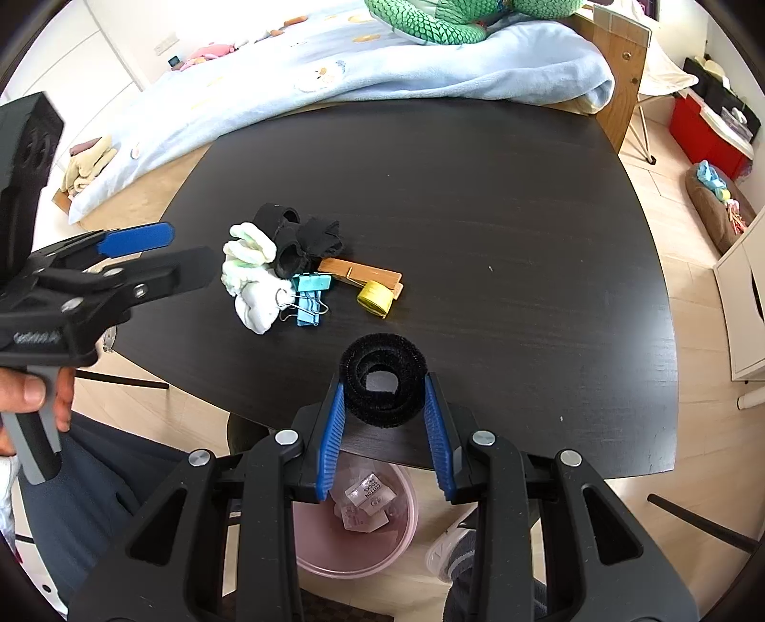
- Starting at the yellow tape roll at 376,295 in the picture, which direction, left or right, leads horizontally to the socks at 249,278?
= left
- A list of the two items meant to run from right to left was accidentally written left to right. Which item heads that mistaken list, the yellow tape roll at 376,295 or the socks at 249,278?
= the socks
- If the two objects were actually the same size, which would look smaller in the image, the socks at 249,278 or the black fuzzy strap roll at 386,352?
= the socks
